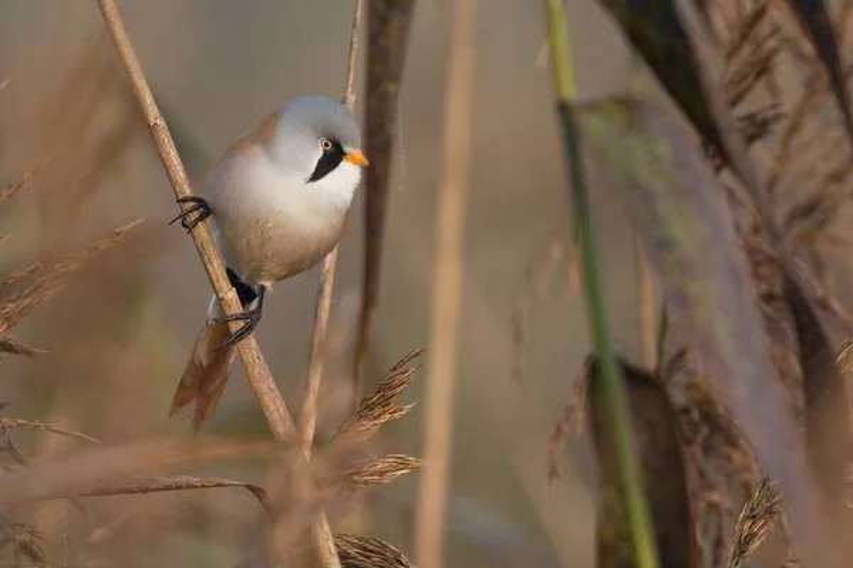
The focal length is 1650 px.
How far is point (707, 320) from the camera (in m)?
0.316
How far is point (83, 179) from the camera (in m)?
0.497
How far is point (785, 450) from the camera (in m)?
0.308
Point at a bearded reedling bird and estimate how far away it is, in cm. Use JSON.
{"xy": [269, 222], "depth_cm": 59.1}
